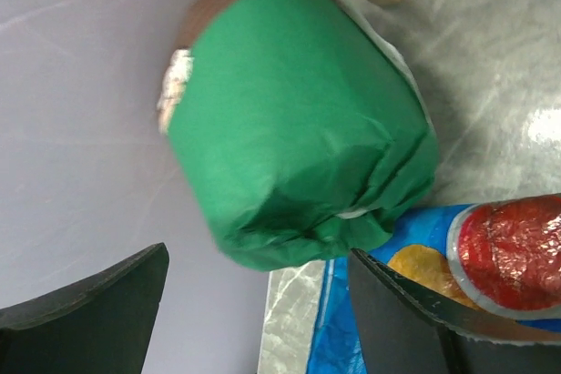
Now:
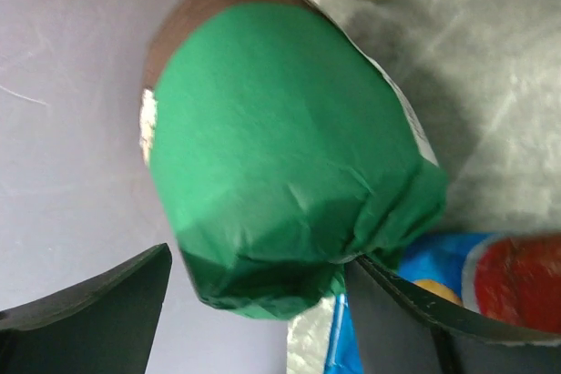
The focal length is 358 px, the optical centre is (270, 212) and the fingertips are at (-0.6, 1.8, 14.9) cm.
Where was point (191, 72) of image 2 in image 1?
[234, 32]
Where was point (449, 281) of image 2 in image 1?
[435, 244]
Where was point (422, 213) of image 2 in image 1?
[418, 181]
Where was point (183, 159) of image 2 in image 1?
[219, 108]
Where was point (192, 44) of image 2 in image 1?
[237, 7]
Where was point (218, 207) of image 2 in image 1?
[256, 147]
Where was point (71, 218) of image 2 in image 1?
[74, 173]
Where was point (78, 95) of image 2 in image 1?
[101, 52]
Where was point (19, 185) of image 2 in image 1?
[29, 130]
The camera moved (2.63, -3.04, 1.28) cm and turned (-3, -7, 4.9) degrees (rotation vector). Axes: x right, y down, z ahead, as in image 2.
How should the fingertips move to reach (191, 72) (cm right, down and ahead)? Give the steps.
In image 1: (234, 32)
Lens distortion: small
With the camera's turn undone = (234, 32) rotated by (3, 7, -4.9) degrees = (261, 11)
Disparity in x = 261 - 191 = 70 px
Pixels from centre = 261 - 270 = -9 px
Depth = (focal length * move right - pixels from centre * move ahead) / disparity = (358 * 2.63 - (-9) * 1.28) / 70 = (941.54 - (-11.52)) / 70 = 953.06 / 70 = 13.6 cm
Right of the camera = (x - centre x) * depth / focal length = (191 - 270) * 13.6 / 358 = -3.0 cm
Down from the camera = (y - centre y) * depth / focal length = (72 - 212) * 13.6 / 358 = -5.3 cm
Offset = (right, down, depth) - fingertips = (-3.0, -5.3, 13.6) - (-0.6, 1.8, 14.9) = (-2.4, -7.1, -1.3) cm
If I closed now, would that point be between the fingertips? no
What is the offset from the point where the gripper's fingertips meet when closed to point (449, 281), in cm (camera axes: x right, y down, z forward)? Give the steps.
In image 1: (435, 244)
Lens distortion: small
With the camera's turn undone = (435, 244) rotated by (3, 7, -4.9) degrees = (492, 210)
Disparity in y = 210 - 281 = -71 px
Pixels from centre = 210 - 212 = -2 px
Depth = (focal length * move down - pixels from centre * move ahead) / disparity = (358 * (-3.04) - (-2) * 1.28) / (-71) = (-1088.32 - (-2.56)) / (-71) = -1085.76 / (-71) = 15.3 cm
Right of the camera = (x - centre x) * depth / focal length = (449 - 270) * 15.3 / 358 = 7.7 cm
Down from the camera = (y - centre y) * depth / focal length = (281 - 212) * 15.3 / 358 = 2.9 cm
Offset = (right, down, depth) - fingertips = (7.7, 2.9, 15.3) - (-0.6, 1.8, 14.9) = (8.3, 1.1, 0.4) cm
If I closed now, would that point be between the fingertips? no
